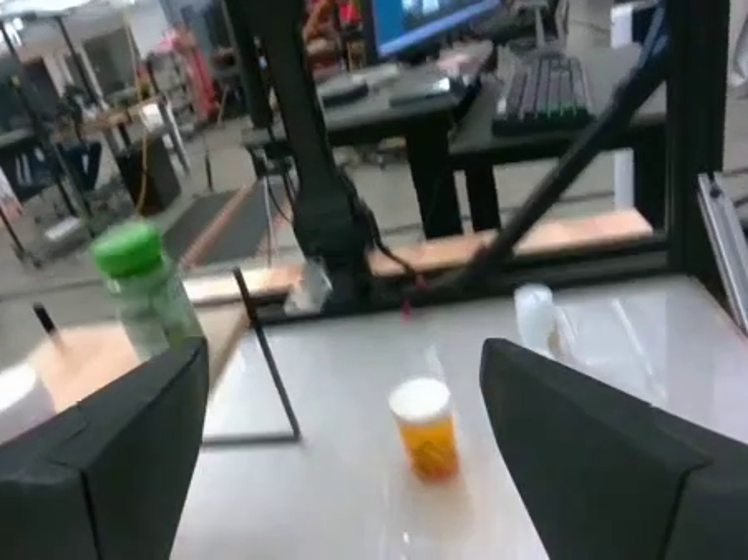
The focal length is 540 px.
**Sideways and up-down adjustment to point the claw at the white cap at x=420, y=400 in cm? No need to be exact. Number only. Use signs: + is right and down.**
(+8, +17)

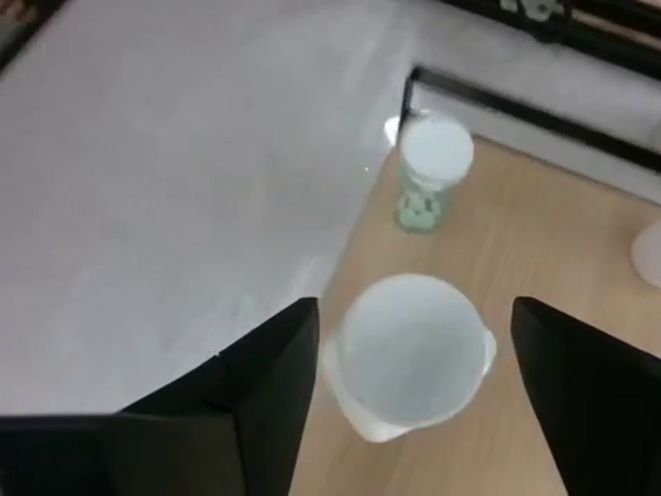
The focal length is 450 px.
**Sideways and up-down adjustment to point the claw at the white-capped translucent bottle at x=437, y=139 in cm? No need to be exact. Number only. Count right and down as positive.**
(+1, -3)

